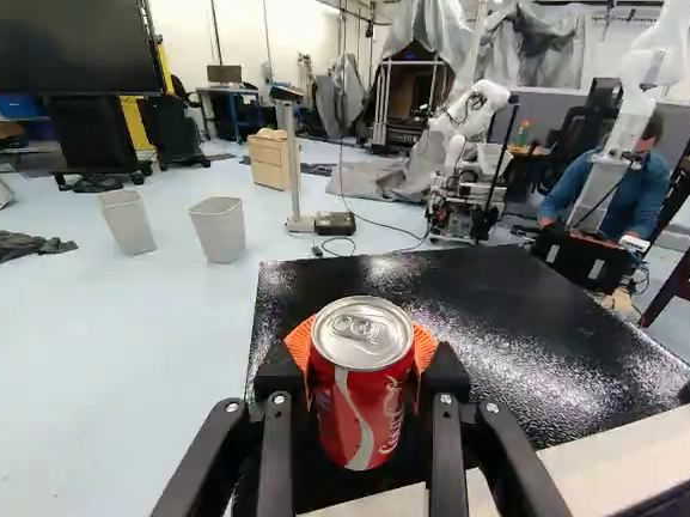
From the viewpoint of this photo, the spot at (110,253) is 2.1 metres away.
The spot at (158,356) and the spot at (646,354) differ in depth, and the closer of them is the spot at (646,354).
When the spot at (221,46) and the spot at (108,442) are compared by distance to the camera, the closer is the spot at (108,442).
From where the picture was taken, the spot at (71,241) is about 2.2 metres away.
